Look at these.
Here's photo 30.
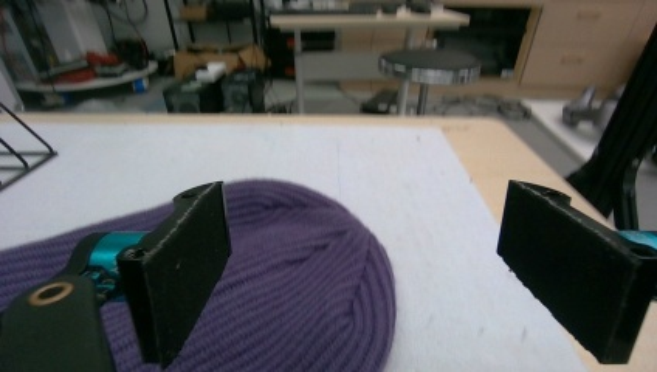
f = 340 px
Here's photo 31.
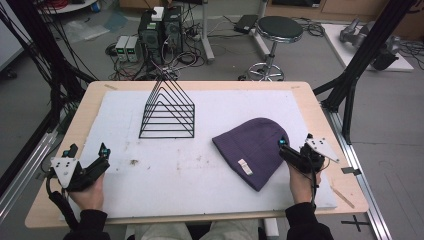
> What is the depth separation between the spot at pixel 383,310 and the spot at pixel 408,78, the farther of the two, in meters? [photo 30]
0.83 meters
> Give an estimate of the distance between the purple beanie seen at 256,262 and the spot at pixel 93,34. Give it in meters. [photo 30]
3.28 meters
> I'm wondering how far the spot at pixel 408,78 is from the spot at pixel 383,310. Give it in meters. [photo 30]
0.94 meters
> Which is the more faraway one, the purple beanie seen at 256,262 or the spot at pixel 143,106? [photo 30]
the spot at pixel 143,106
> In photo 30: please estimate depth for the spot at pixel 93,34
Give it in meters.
2.63 meters
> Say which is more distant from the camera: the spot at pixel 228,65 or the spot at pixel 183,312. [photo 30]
the spot at pixel 228,65
